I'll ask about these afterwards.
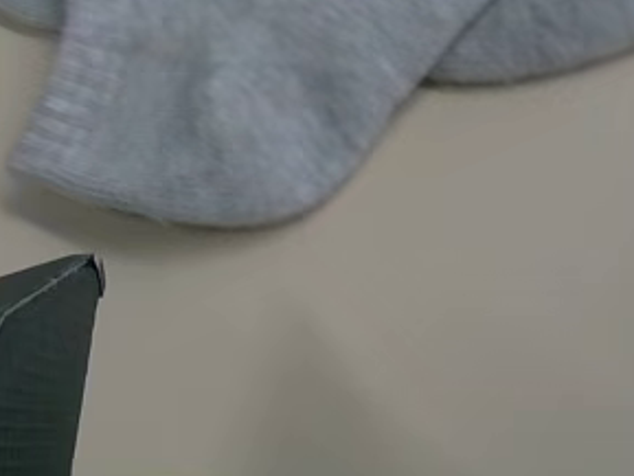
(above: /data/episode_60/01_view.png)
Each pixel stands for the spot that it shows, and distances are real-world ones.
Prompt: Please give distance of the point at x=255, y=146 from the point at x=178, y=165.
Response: ~1.6cm

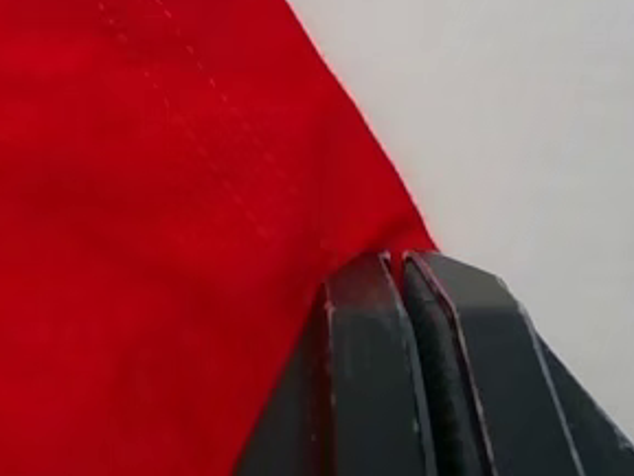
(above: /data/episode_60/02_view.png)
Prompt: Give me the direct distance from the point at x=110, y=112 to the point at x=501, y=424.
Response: ~5.9cm

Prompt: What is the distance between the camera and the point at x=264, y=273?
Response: ~9.7cm

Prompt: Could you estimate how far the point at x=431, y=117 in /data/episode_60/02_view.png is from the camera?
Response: ~10.7cm

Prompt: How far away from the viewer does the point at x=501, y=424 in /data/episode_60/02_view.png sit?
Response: ~6.4cm

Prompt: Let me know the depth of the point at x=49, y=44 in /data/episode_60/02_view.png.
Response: ~10.1cm

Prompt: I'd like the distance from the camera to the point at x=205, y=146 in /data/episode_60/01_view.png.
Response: ~16.9cm

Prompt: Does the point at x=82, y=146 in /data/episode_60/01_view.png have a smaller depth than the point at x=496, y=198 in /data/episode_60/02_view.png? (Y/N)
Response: N

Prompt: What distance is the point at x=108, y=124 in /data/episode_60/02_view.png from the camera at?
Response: ~10.0cm

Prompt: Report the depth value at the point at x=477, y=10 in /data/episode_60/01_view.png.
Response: ~17.8cm

